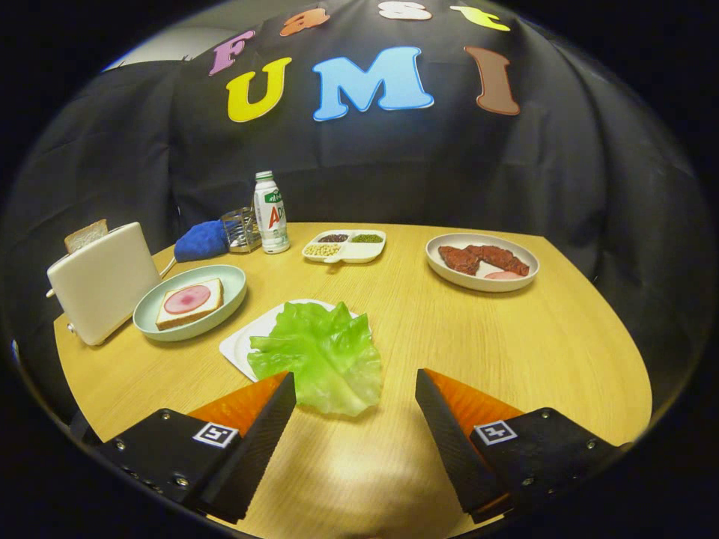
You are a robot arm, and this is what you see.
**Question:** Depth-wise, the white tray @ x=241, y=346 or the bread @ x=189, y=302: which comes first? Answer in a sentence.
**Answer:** Of the bread @ x=189, y=302 and the white tray @ x=241, y=346, the one nearer the lens is the white tray.

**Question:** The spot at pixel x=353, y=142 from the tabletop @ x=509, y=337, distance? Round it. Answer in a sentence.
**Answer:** The spot at pixel x=353, y=142 and the tabletop @ x=509, y=337 sit about 67 cm from each other.

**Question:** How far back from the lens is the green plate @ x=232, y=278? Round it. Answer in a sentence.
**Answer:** The z-distance from the camera to the green plate @ x=232, y=278 is 38 cm.

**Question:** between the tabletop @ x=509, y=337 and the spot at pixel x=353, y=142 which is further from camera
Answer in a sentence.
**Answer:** Of the tabletop @ x=509, y=337 and the spot at pixel x=353, y=142, the more remote from the camera is the spot at pixel x=353, y=142.

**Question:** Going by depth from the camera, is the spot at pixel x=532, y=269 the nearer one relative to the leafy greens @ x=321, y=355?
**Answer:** no

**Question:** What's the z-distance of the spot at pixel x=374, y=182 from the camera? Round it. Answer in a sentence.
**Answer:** In camera coordinates, the spot at pixel x=374, y=182 has a depth of 67 cm.

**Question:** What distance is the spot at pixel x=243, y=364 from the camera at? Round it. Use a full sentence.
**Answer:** The distance between the camera and the spot at pixel x=243, y=364 comes out to 22 cm.

